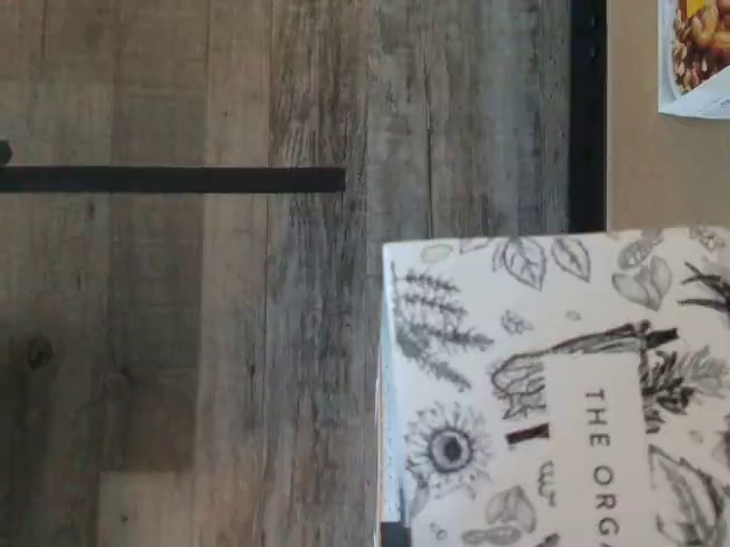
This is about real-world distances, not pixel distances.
Q: Give me the direct distance from the spot at pixel (x=138, y=83) to the spot at pixel (x=633, y=17).
A: ~348 millimeters.
Q: Range to the spot at pixel (x=248, y=343)?
A: ~495 millimeters.
Q: Find the distance between the spot at pixel (x=330, y=348) and the spot at pixel (x=316, y=426).
A: ~57 millimeters.
Q: What's the range from the camera to the spot at pixel (x=465, y=117)?
A: ~519 millimeters.
Q: camera to the spot at pixel (x=316, y=426) distance pls
A: ~493 millimeters.
Q: Distance of the spot at pixel (x=138, y=83) from the lens?
A: ~506 millimeters.
